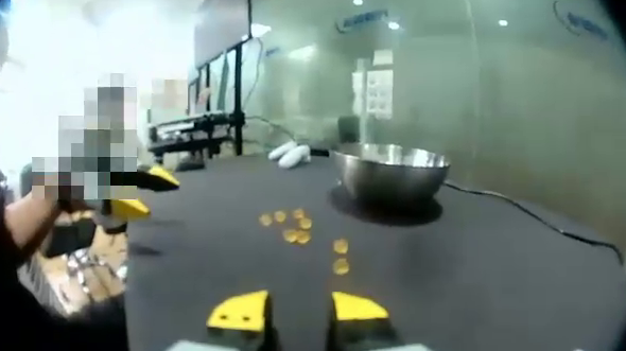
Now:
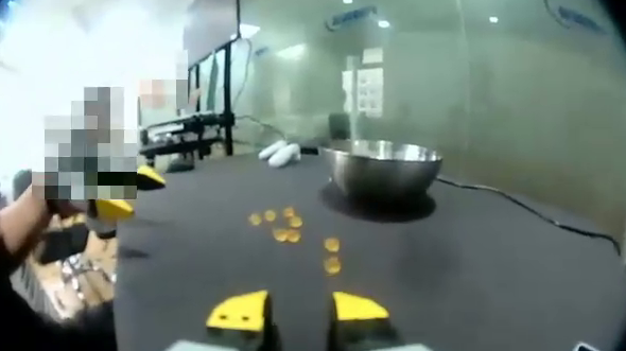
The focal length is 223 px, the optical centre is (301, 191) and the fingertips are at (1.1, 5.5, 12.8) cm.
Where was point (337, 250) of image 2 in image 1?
[346, 252]
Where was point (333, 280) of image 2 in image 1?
[341, 281]
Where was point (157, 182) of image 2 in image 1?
[171, 184]
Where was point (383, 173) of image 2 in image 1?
[392, 178]
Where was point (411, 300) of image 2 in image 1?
[414, 302]
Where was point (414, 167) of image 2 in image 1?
[422, 172]
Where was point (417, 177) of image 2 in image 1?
[425, 183]
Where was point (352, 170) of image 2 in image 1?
[362, 174]
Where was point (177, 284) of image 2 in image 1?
[188, 282]
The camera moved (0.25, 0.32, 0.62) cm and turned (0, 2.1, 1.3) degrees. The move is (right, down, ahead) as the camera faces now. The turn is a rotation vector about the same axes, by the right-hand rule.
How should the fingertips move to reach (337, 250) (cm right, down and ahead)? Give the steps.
Match in image 1: (346, 252)
Lens distortion: small
With the camera's turn undone = (346, 252) rotated by (0, -2.1, -1.3) degrees = (339, 251)
Shift in x = 339 - 337 = 2 px, too small to triangulate
Depth by eye ≈ 23.3 cm
Right of the camera ≈ 3.9 cm
Down from the camera ≈ 6.4 cm
Offset = (right, down, depth) - fingertips = (3.9, 6.4, 23.3) - (1.1, 5.5, 12.8) = (2.8, 0.9, 10.5) cm
Between the fingers? no
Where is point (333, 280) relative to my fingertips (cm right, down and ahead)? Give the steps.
Match in image 1: (341, 281)
Lens distortion: small
With the camera's turn undone = (341, 281) rotated by (0, -2.1, -1.3) degrees = (335, 280)
Shift in x = 335 - 333 = 2 px, too small to triangulate
Depth by eye ≈ 18.7 cm
Right of the camera ≈ 2.9 cm
Down from the camera ≈ 8.0 cm
Offset = (right, down, depth) - fingertips = (2.9, 8.0, 18.7) - (1.1, 5.5, 12.8) = (1.8, 2.5, 5.9) cm
Between the fingers? no
